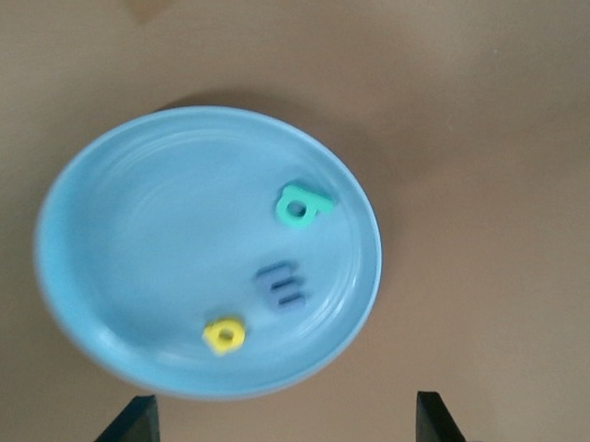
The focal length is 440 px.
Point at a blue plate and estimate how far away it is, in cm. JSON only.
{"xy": [197, 221], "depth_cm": 26.4}
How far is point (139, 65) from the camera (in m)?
0.224
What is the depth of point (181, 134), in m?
0.233
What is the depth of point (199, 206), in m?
0.259
